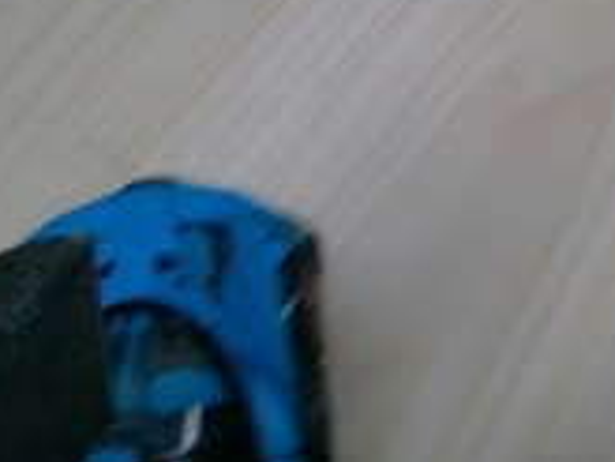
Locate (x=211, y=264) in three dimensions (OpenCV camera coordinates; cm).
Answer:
(-1.7, 0.6, 15.0)

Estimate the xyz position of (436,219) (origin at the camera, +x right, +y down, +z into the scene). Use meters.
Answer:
(0.029, -0.003, 0.177)

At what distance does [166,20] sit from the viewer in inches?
8.48

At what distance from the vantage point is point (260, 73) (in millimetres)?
203

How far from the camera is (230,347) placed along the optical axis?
14.2 centimetres

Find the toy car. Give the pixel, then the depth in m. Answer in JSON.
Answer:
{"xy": [204, 385], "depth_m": 0.140}

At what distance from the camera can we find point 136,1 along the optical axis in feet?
0.723

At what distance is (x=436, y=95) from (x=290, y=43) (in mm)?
40

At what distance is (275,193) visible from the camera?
0.615ft

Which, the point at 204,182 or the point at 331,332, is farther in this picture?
the point at 204,182

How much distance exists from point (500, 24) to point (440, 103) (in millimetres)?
27

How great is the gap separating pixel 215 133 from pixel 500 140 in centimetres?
6.7

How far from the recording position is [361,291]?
174mm

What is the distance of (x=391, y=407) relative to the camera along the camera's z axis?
162 millimetres

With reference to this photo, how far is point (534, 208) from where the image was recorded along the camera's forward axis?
17.4 centimetres

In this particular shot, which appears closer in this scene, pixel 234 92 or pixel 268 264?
pixel 268 264

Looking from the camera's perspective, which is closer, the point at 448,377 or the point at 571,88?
the point at 448,377
